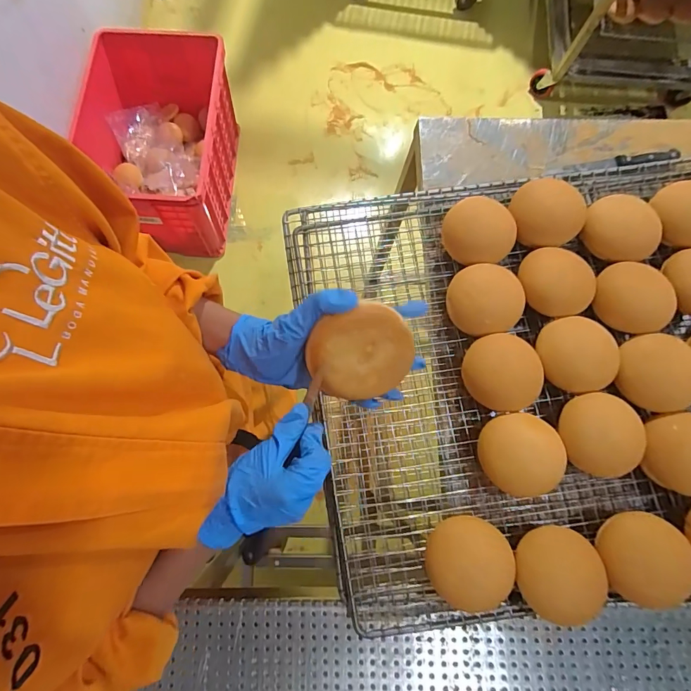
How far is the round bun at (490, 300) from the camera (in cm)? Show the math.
Opposite edges: (445, 300), (525, 300)
Actual size ≈ 10.8 cm
Apparent size = 525 − 445 = 80 px
Focal length ≈ 400 px
Depth = focal length × actual size ÷ apparent size = 400 × 10.8 ÷ 80 = 54.0 cm
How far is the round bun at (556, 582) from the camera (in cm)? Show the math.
Opposite edges: (561, 526), (561, 626)
Actual size ≈ 11.7 cm
Apparent size = 626 − 526 = 100 px
Depth = focal length × actual size ÷ apparent size = 400 × 11.7 ÷ 100 = 46.8 cm
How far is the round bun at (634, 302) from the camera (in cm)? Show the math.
Opposite edges: (592, 302), (677, 302)
Actual size ≈ 11.2 cm
Apparent size = 677 − 592 = 85 px
Depth = focal length × actual size ÷ apparent size = 400 × 11.2 ÷ 85 = 52.7 cm
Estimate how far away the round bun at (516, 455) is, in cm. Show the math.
Opposite edges: (477, 455), (567, 455)
Actual size ≈ 11.2 cm
Apparent size = 567 − 477 = 90 px
Depth = focal length × actual size ÷ apparent size = 400 × 11.2 ÷ 90 = 49.8 cm
